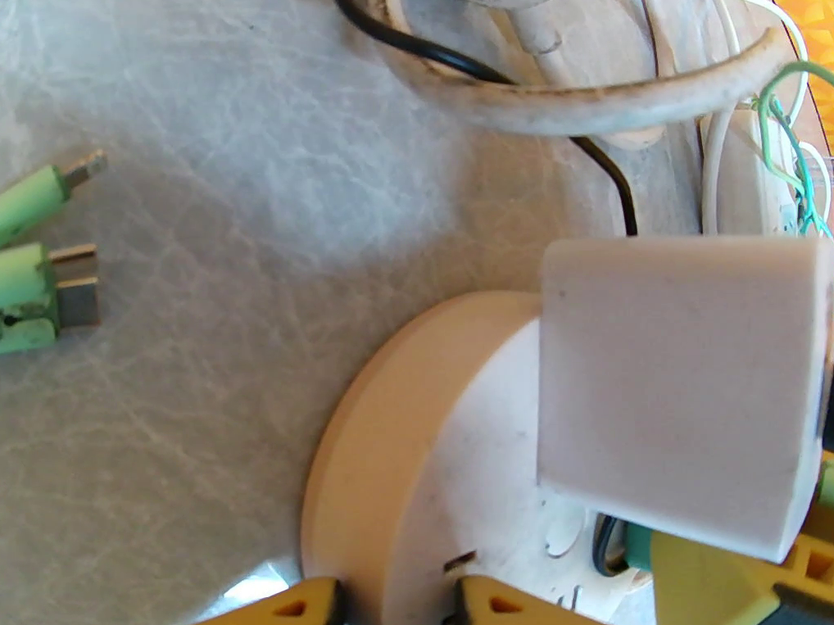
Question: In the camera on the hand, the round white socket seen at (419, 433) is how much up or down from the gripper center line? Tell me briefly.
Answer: Move 2.7 centimetres up.

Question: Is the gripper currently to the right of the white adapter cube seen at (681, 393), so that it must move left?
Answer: no

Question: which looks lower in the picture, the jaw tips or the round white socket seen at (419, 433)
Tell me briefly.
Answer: In the picture, the jaw tips appear lower than the round white socket seen at (419, 433).

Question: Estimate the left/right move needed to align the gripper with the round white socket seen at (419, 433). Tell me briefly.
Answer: Probably 1.2 centimetres right.

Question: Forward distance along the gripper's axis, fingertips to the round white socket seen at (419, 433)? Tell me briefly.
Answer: Around 0.6 centimetres forward.

